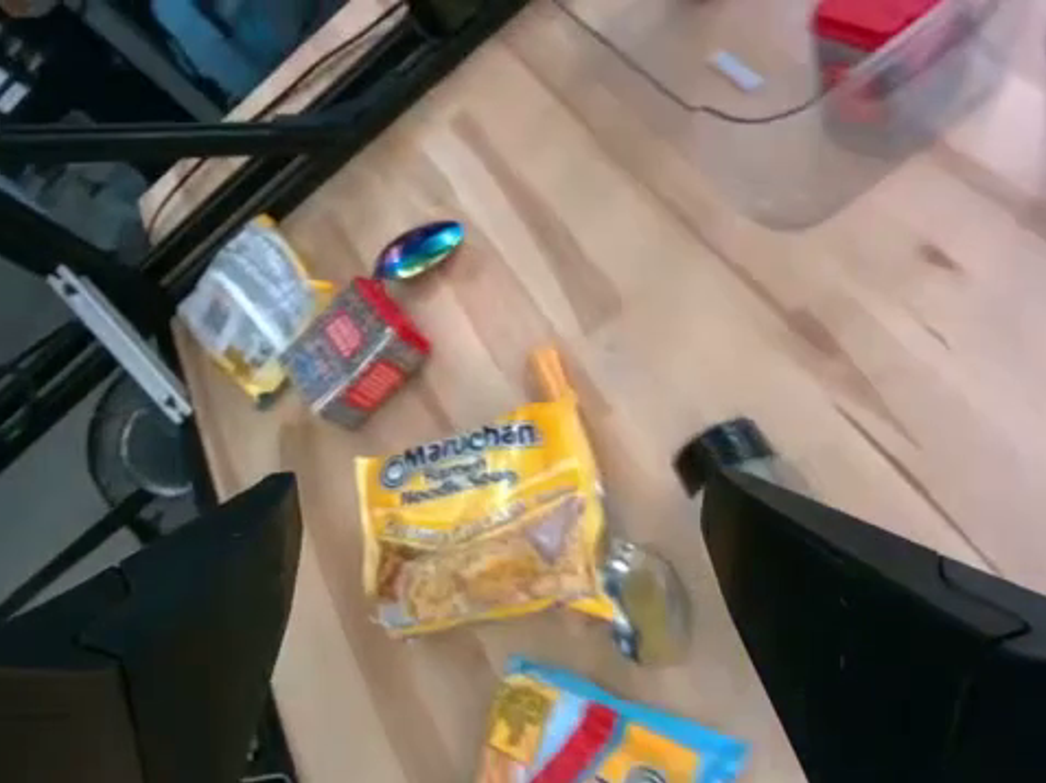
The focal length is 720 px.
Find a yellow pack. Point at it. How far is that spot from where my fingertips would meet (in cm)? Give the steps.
Where the fingertips would meet: pixel (520, 512), depth ≈ 10.9 cm
Yellow pack: pixel (482, 499), depth ≈ 38.2 cm
Forward = object depth − fingertip depth = 38.2 − 10.9 = 27.3 cm
Right of the fingertips ≈ 0.6 cm
Down from the fingertips ≈ 4.0 cm
Distance = √(forward² + right² + down²) = √(27.3² + 0.6² + 4.0²) = 27.6 cm
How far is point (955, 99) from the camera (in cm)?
35.9
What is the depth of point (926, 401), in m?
0.328
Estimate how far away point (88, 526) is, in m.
1.941
